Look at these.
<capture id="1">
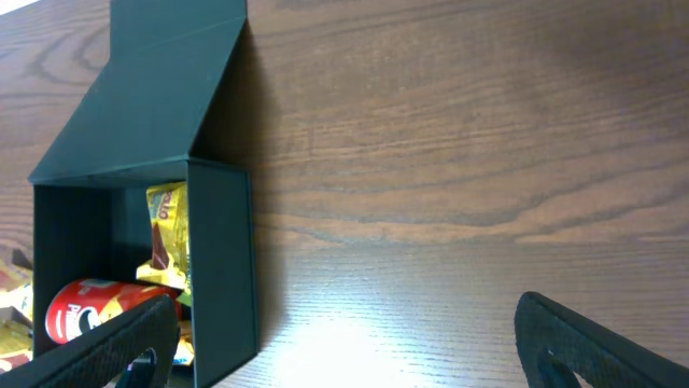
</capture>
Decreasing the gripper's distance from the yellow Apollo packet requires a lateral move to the left.
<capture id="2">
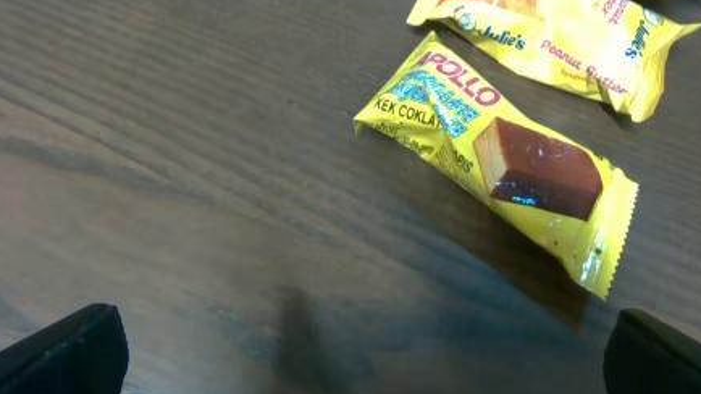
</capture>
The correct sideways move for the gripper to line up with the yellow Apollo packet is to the right.
